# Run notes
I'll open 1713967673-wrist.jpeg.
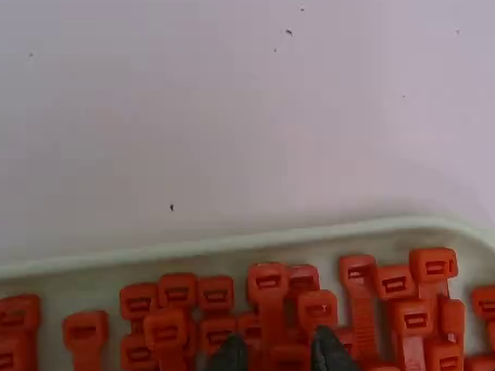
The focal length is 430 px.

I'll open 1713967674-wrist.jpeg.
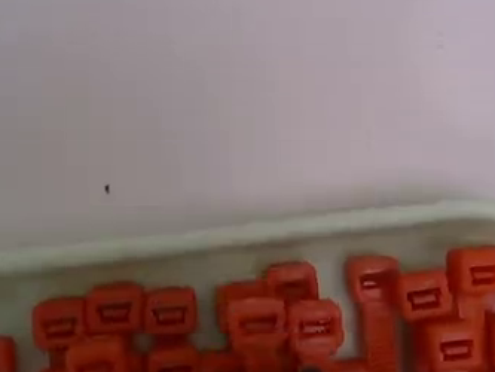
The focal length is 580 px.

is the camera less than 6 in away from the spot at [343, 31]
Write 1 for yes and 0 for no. 1
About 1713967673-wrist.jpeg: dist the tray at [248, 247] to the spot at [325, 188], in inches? The distance is about 1.2 in.
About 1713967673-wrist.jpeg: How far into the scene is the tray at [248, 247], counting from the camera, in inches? That's 4.4 in.
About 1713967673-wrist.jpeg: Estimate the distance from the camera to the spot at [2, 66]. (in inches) It's roughly 4.8 in from the lens.
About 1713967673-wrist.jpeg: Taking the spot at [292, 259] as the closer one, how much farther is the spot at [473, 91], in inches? The spot at [473, 91] is 0.8 in farther back.
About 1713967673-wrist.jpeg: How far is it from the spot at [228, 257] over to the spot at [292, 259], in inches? The distance is about 0.7 in.
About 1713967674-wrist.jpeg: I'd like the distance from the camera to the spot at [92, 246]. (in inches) 4.1 in or so.
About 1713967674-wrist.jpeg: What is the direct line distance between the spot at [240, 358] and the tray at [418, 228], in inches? 1.6 in
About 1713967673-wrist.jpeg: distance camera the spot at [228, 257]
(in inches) The camera is 4.4 in from the spot at [228, 257].
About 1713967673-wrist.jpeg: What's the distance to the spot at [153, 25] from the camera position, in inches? Somewhere near 5.0 in.
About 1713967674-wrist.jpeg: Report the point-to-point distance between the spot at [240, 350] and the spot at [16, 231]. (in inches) They're about 1.8 in apart.
